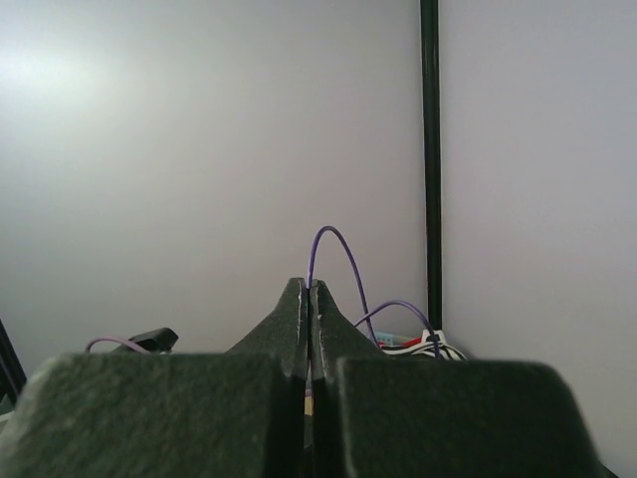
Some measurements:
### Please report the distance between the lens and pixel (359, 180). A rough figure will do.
40 inches

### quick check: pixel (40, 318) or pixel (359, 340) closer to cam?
Pixel (359, 340)

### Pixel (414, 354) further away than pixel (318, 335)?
Yes

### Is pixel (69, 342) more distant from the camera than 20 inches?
Yes

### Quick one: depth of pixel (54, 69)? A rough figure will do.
31 inches

